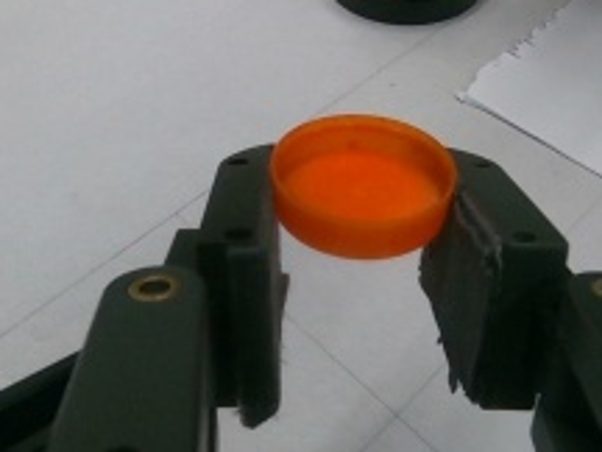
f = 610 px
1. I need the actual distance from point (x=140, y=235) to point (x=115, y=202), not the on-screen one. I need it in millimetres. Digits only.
17
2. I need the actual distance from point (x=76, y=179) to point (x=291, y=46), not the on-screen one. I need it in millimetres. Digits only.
99
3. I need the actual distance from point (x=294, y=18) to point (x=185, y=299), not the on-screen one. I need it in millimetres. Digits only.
202
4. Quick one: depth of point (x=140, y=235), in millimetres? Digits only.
188
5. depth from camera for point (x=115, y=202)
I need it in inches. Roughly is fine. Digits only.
8
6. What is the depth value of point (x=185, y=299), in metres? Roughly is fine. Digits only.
0.08
